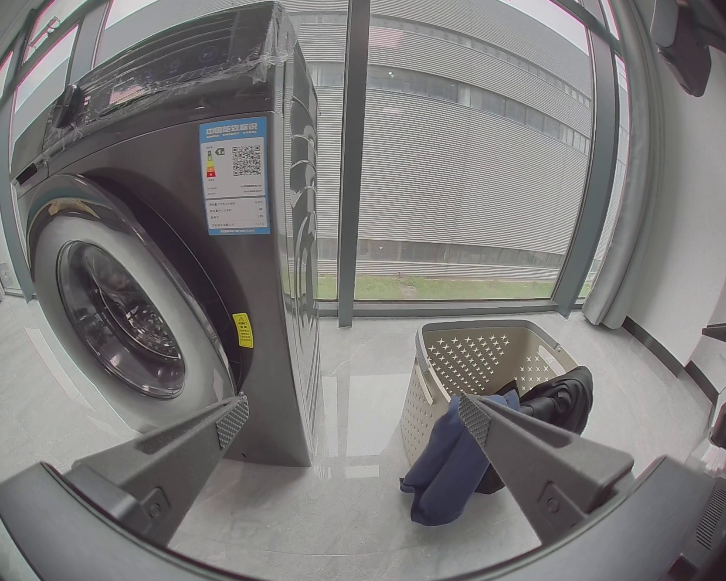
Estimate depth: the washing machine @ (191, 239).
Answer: 0.20m
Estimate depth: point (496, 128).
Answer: 0.84m
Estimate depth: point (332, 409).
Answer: 0.68m
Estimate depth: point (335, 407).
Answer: 0.68m
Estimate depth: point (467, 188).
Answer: 0.97m
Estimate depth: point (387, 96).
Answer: 0.75m
